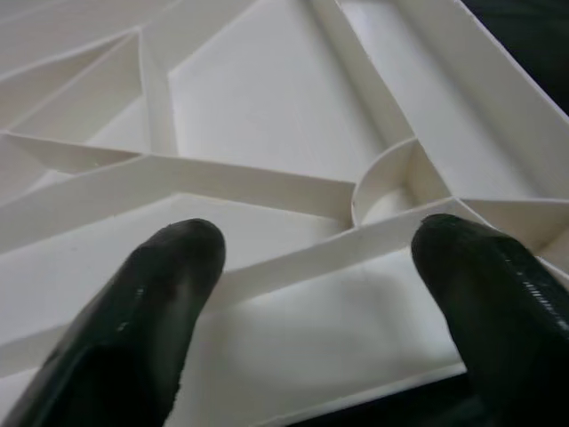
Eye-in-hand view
Query: Camera distance of pixel [342, 146]?
Result: 156 mm
Query: From this vantage point, how far off is pixel [478, 205]?
Result: 115 mm
Query: For this image, is pixel [36, 234] less than 300 mm away from the camera? Answer yes or no.
Result: Yes
Query: Tell me the distance from the viewpoint to pixel [292, 175].
Result: 137 mm
